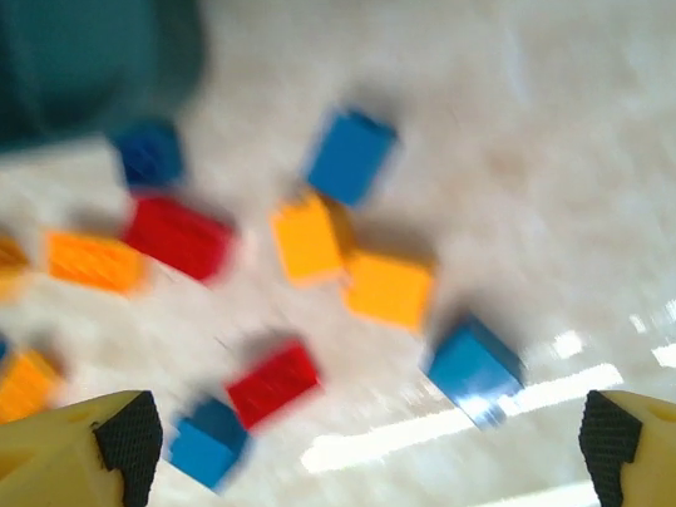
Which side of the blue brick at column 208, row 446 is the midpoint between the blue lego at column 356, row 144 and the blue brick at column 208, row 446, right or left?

right

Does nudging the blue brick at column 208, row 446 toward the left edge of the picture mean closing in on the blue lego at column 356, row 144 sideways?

no

